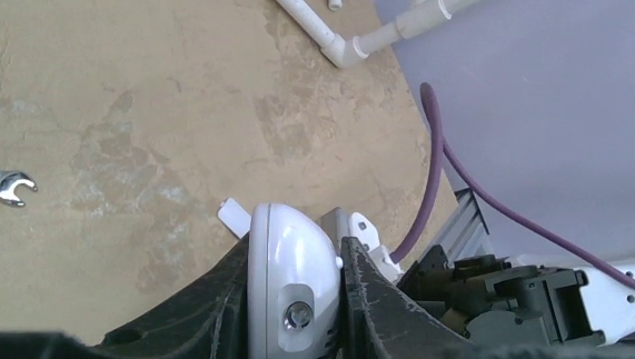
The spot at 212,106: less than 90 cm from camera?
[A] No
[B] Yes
B
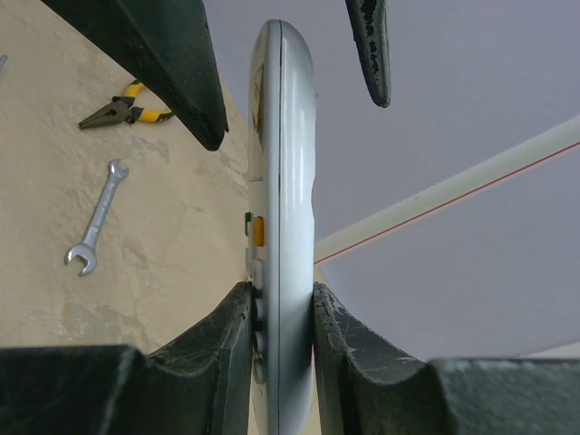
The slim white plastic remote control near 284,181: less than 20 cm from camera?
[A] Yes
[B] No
A
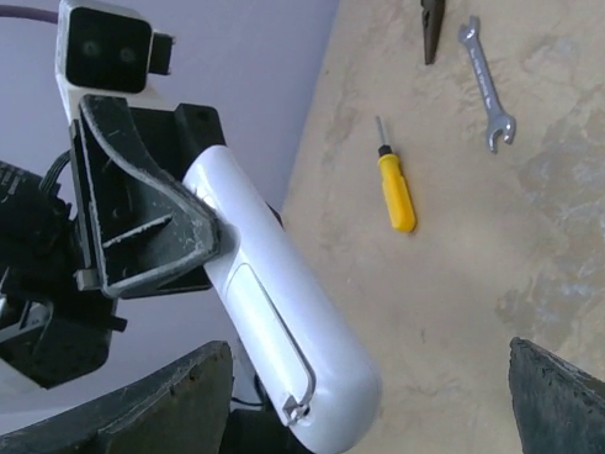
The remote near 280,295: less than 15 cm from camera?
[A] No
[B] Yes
A
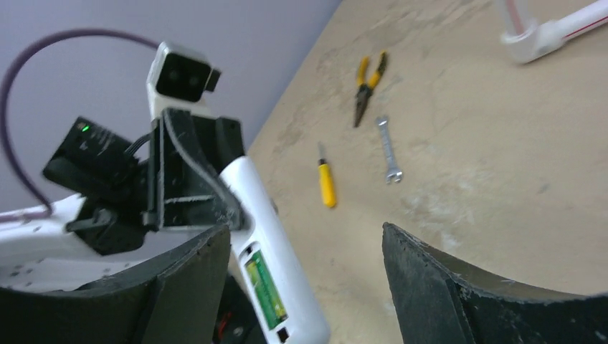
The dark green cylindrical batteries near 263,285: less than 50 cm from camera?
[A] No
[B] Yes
B
